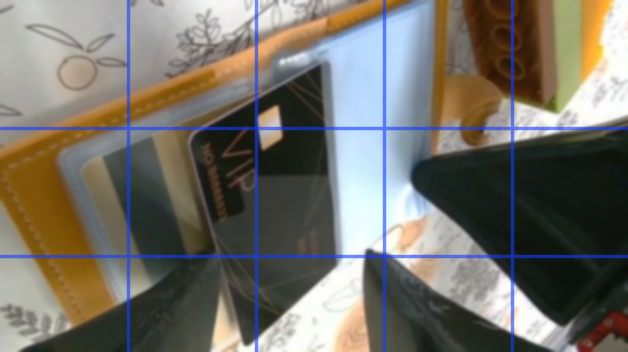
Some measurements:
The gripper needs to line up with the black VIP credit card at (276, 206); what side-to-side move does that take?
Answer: I'd say 5 millimetres left.
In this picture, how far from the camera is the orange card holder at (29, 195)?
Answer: Close to 110 millimetres.
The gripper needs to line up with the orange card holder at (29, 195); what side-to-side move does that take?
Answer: Something like 58 millimetres left.
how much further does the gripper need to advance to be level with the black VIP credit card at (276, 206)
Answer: The black VIP credit card at (276, 206) is 18 millimetres ahead.
